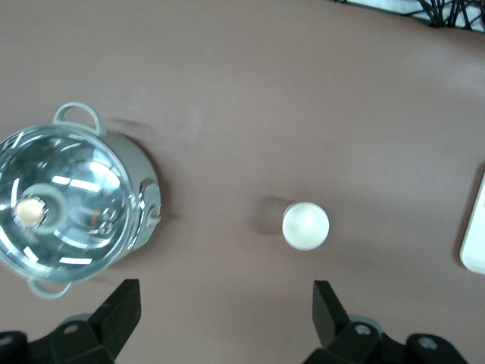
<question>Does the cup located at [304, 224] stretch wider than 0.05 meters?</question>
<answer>yep</answer>
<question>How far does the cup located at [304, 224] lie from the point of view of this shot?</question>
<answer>19.2 inches</answer>
